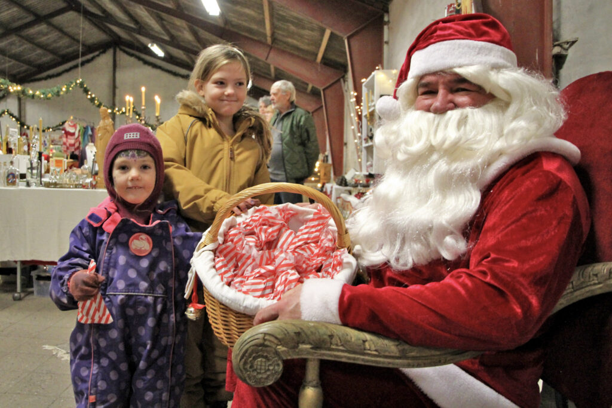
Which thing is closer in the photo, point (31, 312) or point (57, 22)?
point (31, 312)

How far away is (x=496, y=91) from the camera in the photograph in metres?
1.09

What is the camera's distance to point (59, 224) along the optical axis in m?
3.12

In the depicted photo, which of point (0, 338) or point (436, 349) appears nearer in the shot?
point (436, 349)

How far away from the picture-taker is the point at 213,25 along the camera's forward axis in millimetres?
7539

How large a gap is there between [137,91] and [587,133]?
1536 cm

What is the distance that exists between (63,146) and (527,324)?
1108cm

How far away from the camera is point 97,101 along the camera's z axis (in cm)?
1048

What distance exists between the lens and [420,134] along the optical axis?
1.13 m

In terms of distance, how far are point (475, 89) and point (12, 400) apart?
2.21 m

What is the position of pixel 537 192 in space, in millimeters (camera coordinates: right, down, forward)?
(467, -23, 856)

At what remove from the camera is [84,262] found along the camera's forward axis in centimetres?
136

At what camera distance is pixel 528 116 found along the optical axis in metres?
1.01

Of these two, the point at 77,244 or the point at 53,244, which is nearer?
the point at 77,244

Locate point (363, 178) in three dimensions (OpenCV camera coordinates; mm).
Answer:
(550, -242, 4086)

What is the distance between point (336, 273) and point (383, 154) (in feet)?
1.39

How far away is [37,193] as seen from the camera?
311cm

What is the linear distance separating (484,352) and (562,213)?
323 millimetres

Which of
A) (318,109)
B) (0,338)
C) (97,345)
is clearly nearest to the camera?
(97,345)

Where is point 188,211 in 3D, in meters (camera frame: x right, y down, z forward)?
(-0.42, 0.03, 1.53)

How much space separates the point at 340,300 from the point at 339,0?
196 inches

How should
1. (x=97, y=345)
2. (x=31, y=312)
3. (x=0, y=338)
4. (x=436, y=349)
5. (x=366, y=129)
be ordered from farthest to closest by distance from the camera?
(x=366, y=129), (x=31, y=312), (x=0, y=338), (x=97, y=345), (x=436, y=349)

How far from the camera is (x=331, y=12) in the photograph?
5082 mm
